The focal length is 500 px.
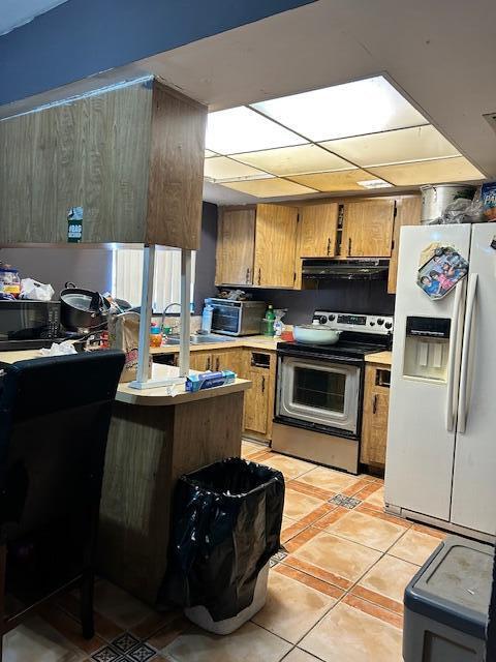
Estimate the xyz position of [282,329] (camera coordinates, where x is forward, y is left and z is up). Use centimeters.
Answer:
(483, -34, 2)

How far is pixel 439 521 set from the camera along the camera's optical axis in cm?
296

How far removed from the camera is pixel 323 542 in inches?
107

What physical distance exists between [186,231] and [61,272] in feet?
6.22

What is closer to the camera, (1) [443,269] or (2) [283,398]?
(1) [443,269]

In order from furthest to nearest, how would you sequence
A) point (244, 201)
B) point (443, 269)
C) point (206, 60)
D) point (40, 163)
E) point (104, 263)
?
point (244, 201) > point (104, 263) > point (443, 269) > point (40, 163) > point (206, 60)

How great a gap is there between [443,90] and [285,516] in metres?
2.39

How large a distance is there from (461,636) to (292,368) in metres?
3.03

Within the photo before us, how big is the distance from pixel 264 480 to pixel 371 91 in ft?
5.53

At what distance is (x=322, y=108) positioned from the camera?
2311 mm

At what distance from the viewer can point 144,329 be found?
205 centimetres

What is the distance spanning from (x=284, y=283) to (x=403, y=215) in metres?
1.18

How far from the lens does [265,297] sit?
5145 mm

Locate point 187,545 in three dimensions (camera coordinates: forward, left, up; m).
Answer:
(1.84, 0.22, -0.79)

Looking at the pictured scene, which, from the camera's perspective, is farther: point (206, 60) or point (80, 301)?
point (80, 301)

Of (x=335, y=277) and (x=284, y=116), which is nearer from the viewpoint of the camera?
(x=284, y=116)

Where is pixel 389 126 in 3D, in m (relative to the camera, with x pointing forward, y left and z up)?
(2.50, -0.71, 1.02)

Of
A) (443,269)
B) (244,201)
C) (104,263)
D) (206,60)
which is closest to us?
(206,60)

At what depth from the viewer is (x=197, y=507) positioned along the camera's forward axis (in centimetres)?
187

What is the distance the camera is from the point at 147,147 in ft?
6.57

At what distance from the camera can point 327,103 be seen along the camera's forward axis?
226 centimetres

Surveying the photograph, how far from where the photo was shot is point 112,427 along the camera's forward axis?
213 centimetres

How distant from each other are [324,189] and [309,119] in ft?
5.29
